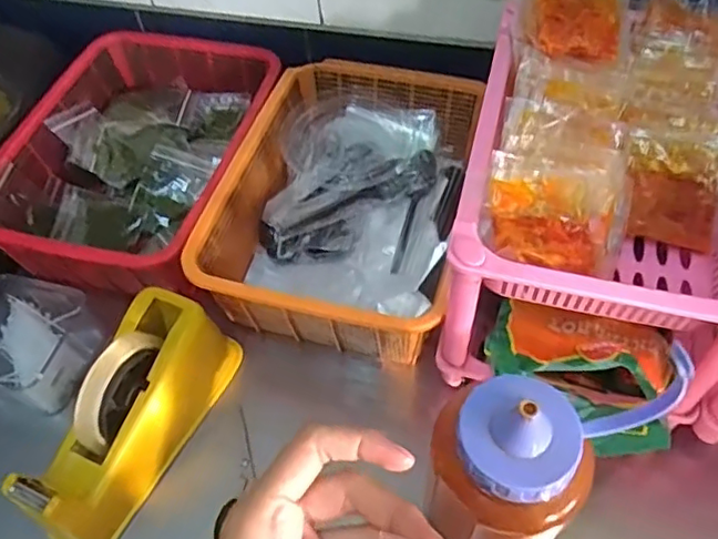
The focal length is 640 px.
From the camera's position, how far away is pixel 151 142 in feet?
2.28

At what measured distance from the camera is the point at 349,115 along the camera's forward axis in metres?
0.68

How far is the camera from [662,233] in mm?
463

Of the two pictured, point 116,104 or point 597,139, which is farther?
point 116,104

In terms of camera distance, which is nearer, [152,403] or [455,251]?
[455,251]

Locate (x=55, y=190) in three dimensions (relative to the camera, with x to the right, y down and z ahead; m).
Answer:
(-0.314, -0.082, 0.663)

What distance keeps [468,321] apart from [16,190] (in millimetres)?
459

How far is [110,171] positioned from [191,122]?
0.10 metres

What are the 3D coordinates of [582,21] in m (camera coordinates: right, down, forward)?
(0.175, -0.194, 0.501)

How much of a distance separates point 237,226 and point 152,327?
0.466 feet

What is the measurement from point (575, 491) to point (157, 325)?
13.74 inches

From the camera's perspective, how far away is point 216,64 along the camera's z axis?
2.328 feet

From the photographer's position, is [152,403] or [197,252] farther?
[197,252]

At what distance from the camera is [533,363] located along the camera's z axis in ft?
1.42

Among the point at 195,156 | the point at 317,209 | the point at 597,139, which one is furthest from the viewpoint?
the point at 195,156

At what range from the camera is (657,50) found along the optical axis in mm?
525

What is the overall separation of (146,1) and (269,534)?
627mm

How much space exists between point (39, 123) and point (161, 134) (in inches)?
4.68

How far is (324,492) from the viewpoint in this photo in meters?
0.27

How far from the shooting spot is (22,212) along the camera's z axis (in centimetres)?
62.8

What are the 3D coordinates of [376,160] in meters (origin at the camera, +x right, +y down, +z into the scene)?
(0.017, -0.110, 0.647)

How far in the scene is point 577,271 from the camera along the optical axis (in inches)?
15.99

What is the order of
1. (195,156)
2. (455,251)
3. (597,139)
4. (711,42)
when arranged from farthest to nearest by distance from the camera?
(195,156) > (711,42) > (597,139) > (455,251)
